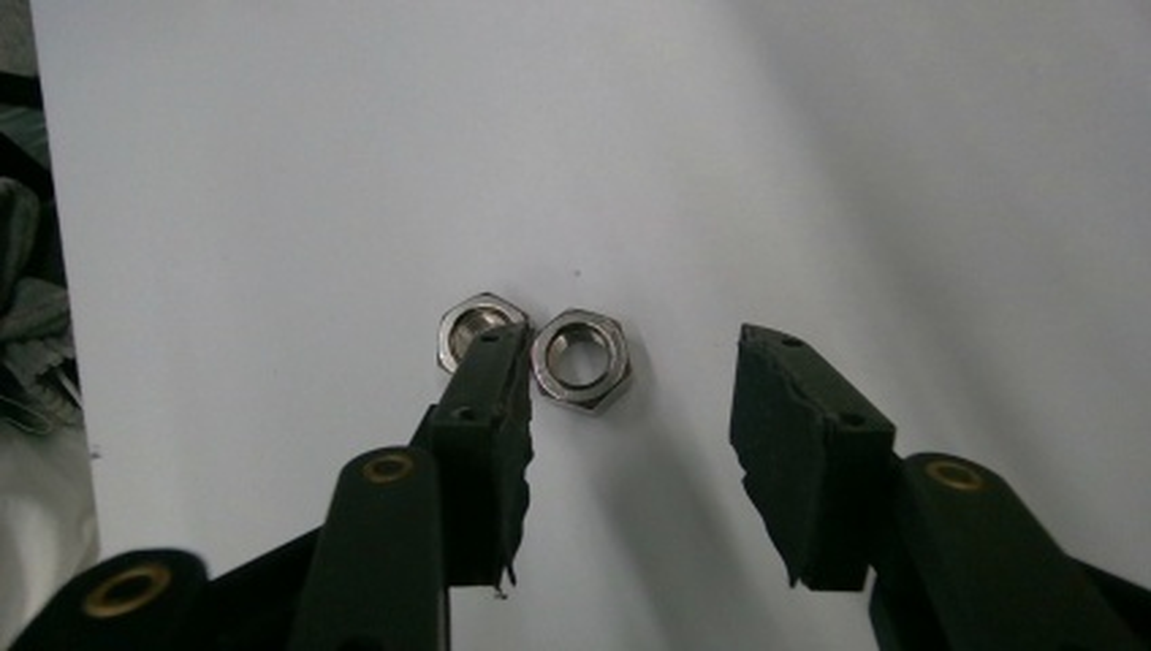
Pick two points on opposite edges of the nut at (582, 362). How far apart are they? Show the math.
Physical span ~ 2.3 cm
Edge pixels: (582, 310), (582, 410)
Span in pixels = 410 - 310 = 100 px
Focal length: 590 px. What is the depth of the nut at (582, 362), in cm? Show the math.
Distance = focal length * physical span / span in pixels = 590 * 2.3 / 100 = 13.6 cm
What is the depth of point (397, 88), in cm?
17.3
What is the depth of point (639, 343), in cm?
14.0
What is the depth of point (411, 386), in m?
0.144
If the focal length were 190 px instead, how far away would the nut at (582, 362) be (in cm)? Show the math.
Distance = focal length * physical span / span in pixels = 190 * 2.3 / 100 = 4.4 cm
